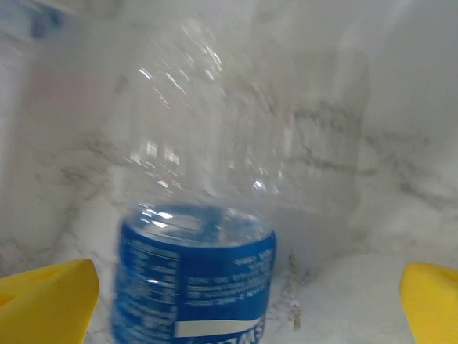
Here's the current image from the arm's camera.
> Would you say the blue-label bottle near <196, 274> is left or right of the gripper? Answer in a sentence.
The answer is left.
